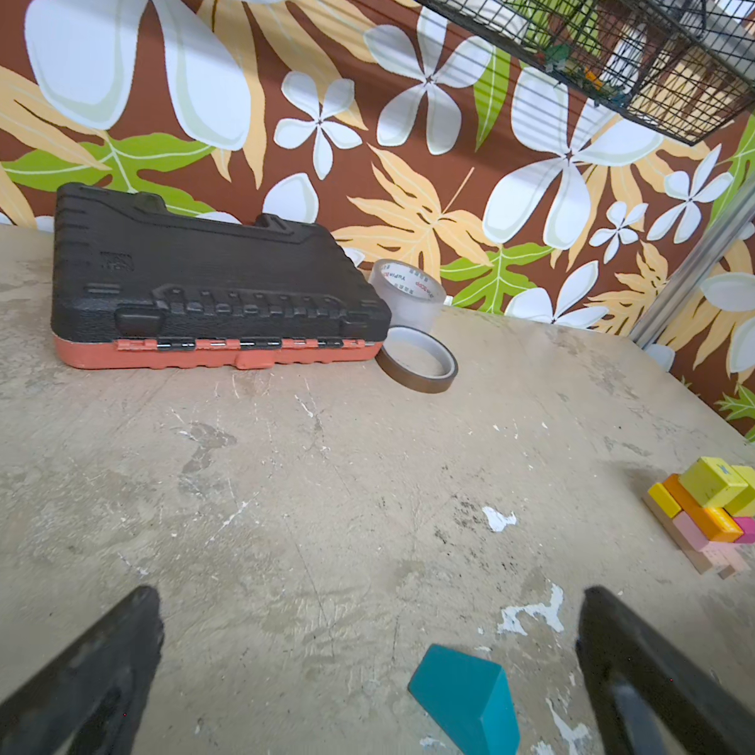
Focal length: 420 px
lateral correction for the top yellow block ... 29.1 centimeters to the right
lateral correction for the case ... 11.6 centimeters to the left
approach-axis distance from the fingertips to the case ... 25.8 centimeters
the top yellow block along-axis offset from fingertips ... 21.6 centimeters
